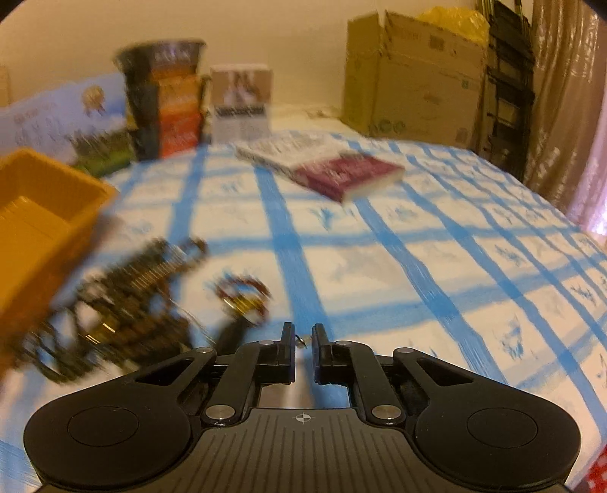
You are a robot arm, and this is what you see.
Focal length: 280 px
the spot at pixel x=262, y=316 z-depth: 0.211 m
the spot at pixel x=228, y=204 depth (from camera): 0.355 m
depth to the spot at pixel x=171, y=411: 0.053 m
